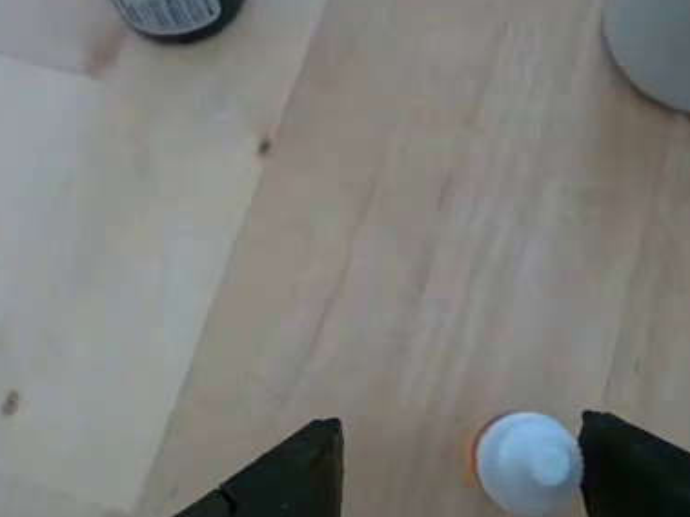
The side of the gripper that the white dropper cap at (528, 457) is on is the right.
